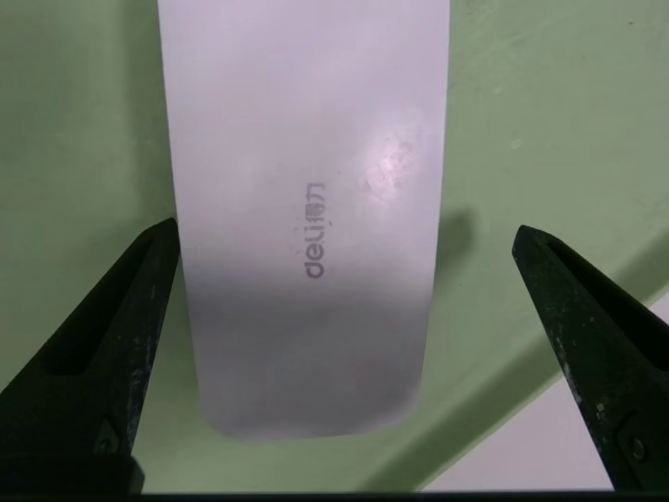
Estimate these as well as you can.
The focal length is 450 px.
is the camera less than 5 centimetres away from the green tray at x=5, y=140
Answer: no
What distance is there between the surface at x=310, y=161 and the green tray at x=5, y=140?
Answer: My estimate is 8.2 centimetres.
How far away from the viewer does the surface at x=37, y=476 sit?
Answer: Looks like 5.5 centimetres.
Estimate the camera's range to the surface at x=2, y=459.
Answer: Maybe 5.6 centimetres.
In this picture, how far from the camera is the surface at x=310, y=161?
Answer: 9.6 centimetres, roughly.
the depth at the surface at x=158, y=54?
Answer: It's 11.1 centimetres away.
